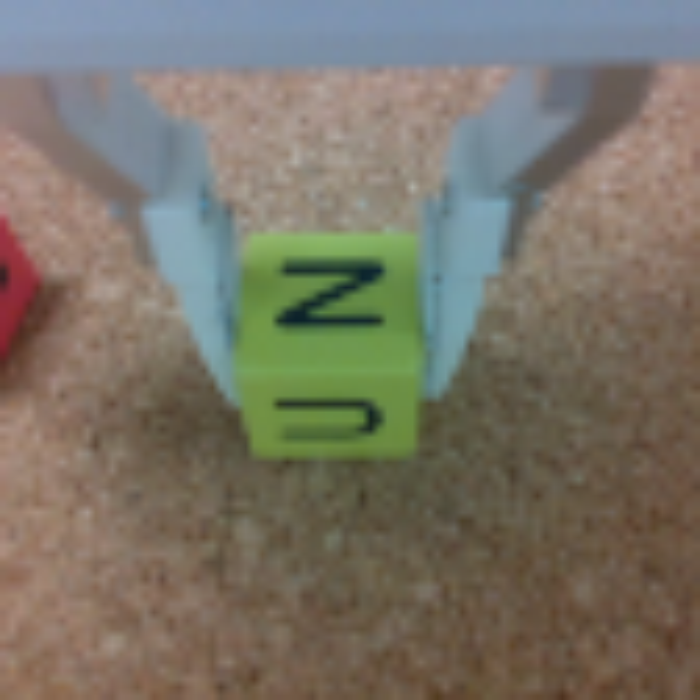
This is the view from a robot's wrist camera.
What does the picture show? A gripper's two fingers are on either side of a yellow-green block with dark letters, above a speckled brown surface.
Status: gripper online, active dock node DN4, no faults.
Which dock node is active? Dock node DN4.
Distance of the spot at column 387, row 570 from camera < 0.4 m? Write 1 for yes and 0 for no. 1
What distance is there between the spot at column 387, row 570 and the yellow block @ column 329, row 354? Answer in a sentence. Going straight from the spot at column 387, row 570 to the yellow block @ column 329, row 354 covers 0.045 m.
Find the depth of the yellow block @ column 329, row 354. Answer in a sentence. The yellow block @ column 329, row 354 appears at a camera distance of 0.167 m.
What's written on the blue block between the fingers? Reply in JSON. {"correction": "The block between the fingers is yellow-green, not blue.", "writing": "dark letters that look like N and U, turned sideways"}
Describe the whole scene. Two pale gray gripper fingers reach down from the top, with a lime-green lettered block between them. Part of a red object with a dark mark shows at the left edge. The surface below is speckled brown, like cork, and the image is rather blurry.
